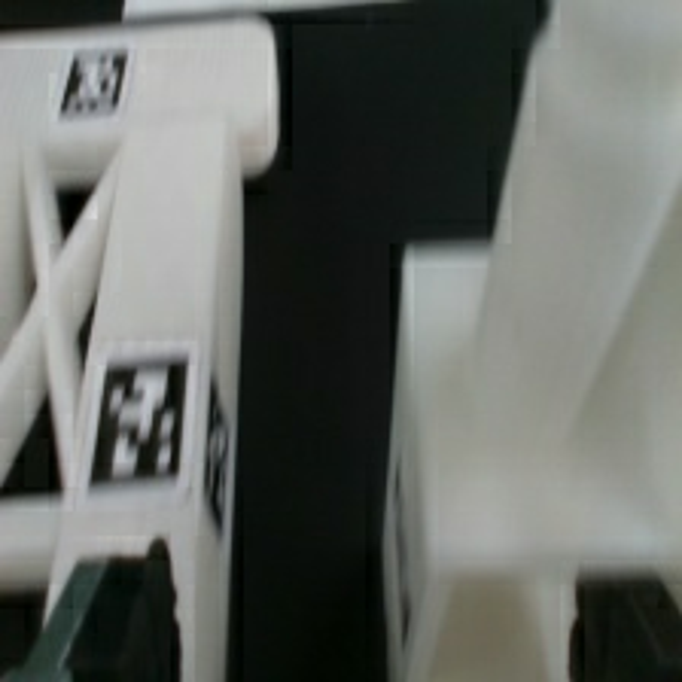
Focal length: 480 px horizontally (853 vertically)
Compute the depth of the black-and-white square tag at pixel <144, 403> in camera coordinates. 114mm
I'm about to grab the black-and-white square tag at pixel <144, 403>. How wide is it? 20mm
